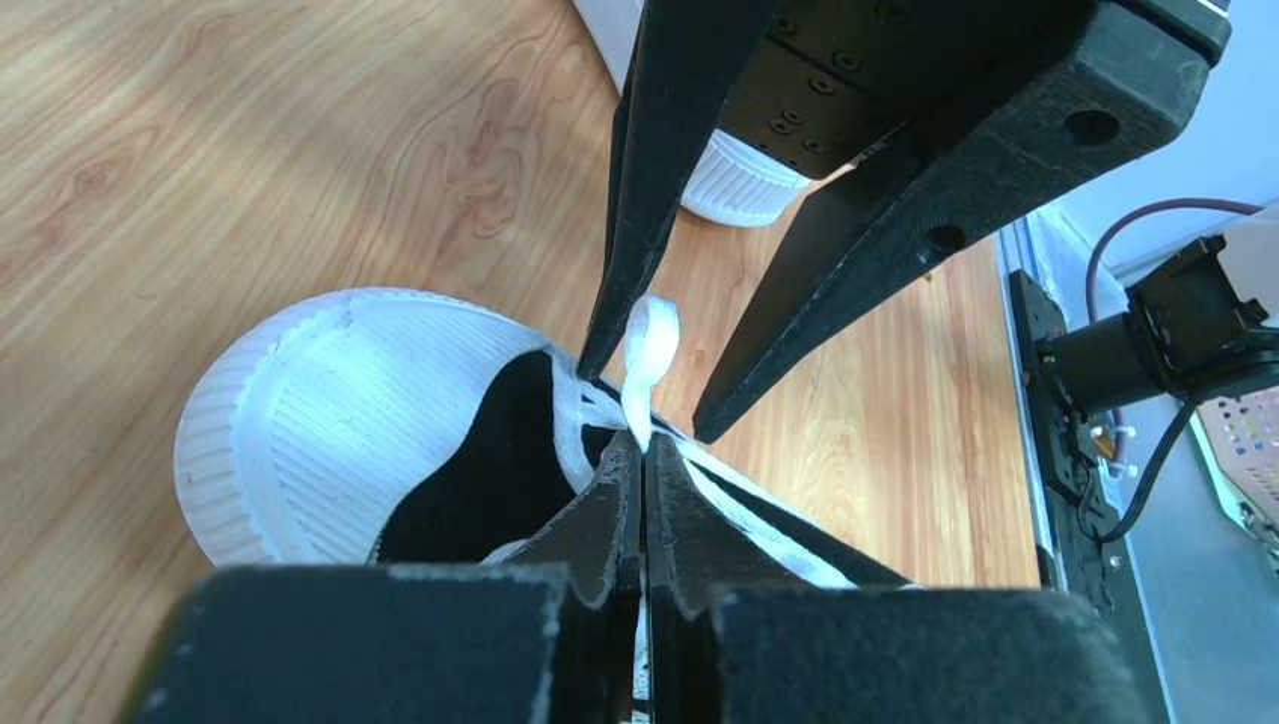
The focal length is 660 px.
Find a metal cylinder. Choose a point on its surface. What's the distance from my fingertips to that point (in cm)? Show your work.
Where the fingertips would meet: at (644, 444), depth ~ 14.9 cm
Metal cylinder: at (1098, 376), depth ~ 44.8 cm
Forward = object depth - fingertip depth = 44.8 - 14.9 = 29.9 cm
Right of the fingertips ~ 31.2 cm
Down from the fingertips ~ -1.2 cm
Distance = sqrt(forward**2 + right**2 + down**2) = sqrt(29.9**2 + 31.2**2 + (-1.2)**2) = 43.2 cm
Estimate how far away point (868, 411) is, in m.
0.327
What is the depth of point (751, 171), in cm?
26.8
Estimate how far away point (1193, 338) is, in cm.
39.3
